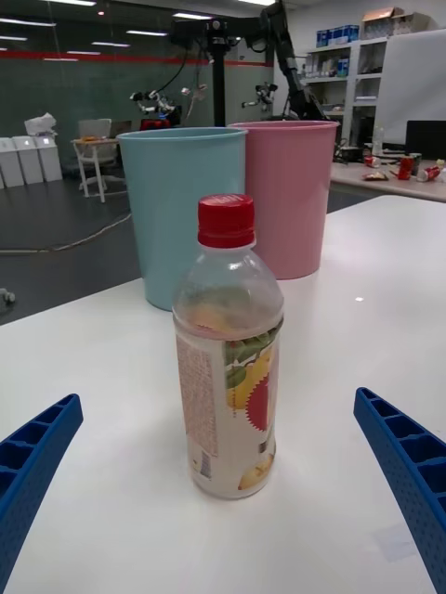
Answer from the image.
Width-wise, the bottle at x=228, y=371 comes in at 6.2 cm.
